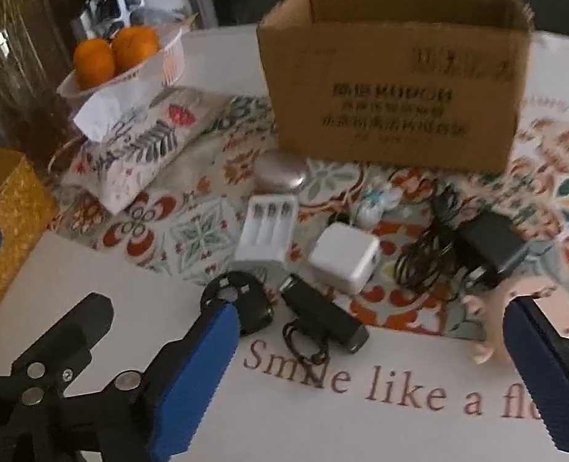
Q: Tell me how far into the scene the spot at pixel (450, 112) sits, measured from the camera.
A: approx. 28.5 centimetres
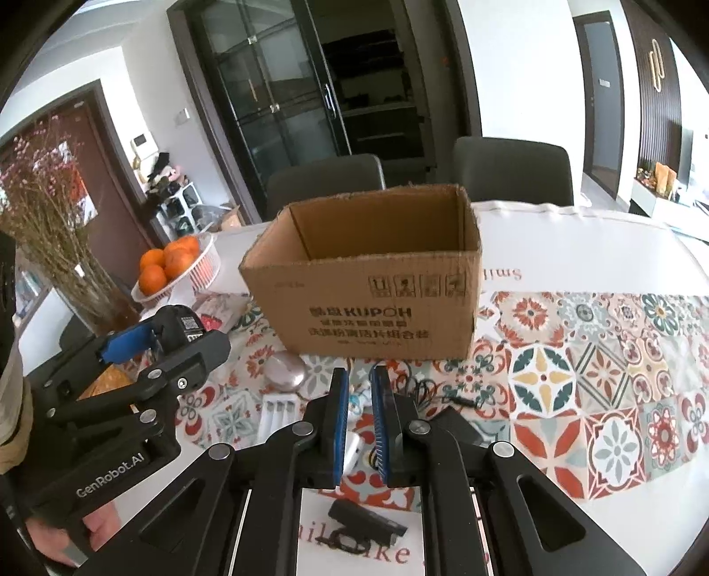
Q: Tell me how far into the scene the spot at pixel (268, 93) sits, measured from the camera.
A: approx. 118.0 centimetres
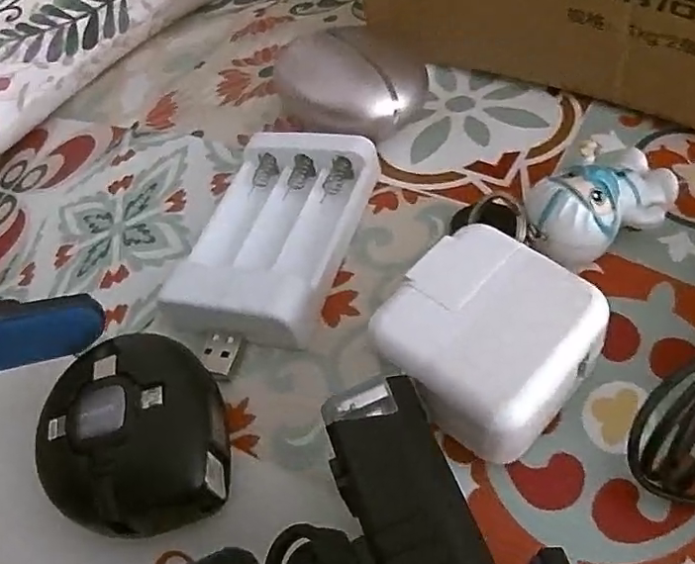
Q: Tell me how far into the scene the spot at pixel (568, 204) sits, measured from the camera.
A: approx. 15.2 centimetres
